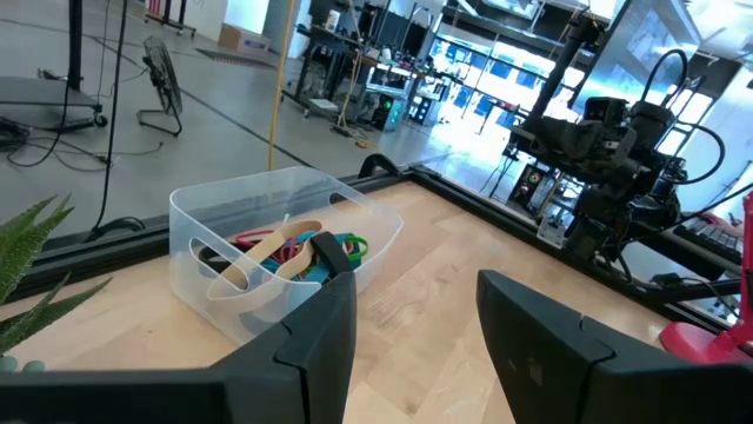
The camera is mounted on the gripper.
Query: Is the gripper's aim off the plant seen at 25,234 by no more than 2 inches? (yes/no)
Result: No.
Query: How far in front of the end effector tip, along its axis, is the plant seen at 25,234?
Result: 1.8 inches.
